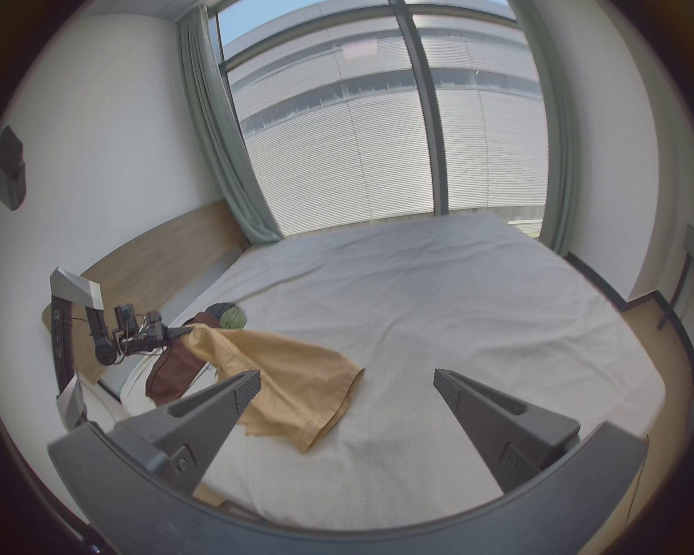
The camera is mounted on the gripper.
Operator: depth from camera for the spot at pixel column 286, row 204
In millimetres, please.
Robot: It's roughly 1389 millimetres from the lens.
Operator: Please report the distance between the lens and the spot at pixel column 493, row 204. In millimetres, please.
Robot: Around 1119 millimetres.
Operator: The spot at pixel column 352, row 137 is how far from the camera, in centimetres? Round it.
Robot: About 111 centimetres from the camera.
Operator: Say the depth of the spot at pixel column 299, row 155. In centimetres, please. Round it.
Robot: The spot at pixel column 299, row 155 sits about 119 centimetres away.
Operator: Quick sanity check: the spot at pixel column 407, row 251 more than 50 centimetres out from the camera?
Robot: Yes
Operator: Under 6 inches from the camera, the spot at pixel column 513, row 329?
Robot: No
